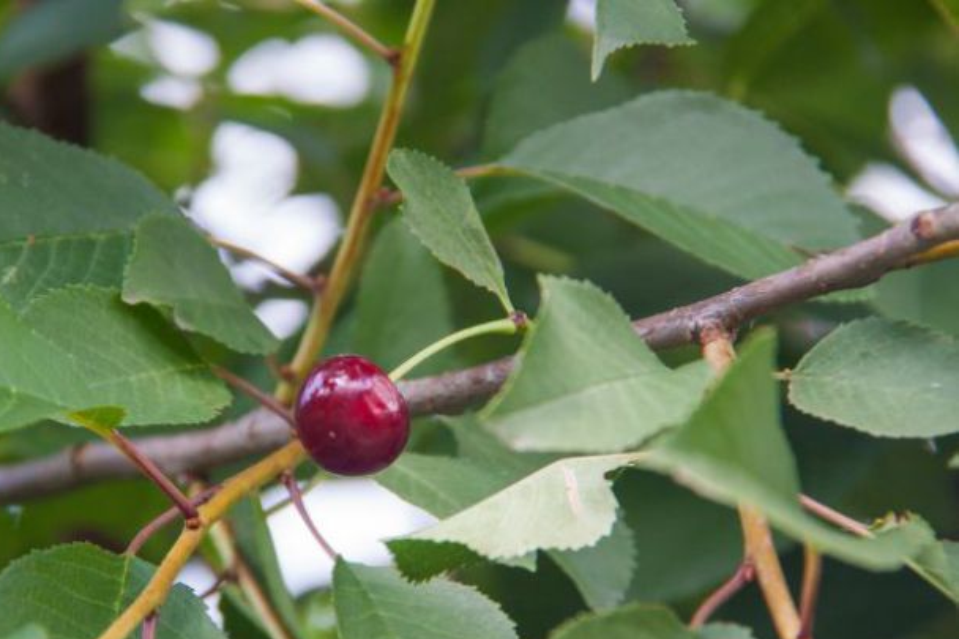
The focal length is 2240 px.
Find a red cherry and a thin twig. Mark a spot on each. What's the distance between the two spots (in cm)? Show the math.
Red cherry: pixel (350, 415), depth ≈ 32.2 cm
Thin twig: pixel (268, 264), depth ≈ 38.3 cm
Offset across the image ≈ 2.9 cm
Depth offset = 38.3 - 32.2 = 6.1 cm
Distance = √(offset across the image² + depth offset²) = √(2.9² + 6.1²) = 6.8 cm
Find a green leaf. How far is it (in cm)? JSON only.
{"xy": [696, 180], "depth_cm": 39.4}
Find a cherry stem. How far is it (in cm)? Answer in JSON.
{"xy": [459, 336], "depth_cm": 33.0}
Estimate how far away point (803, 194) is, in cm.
39.7
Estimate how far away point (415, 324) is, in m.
0.42
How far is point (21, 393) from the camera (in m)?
0.30
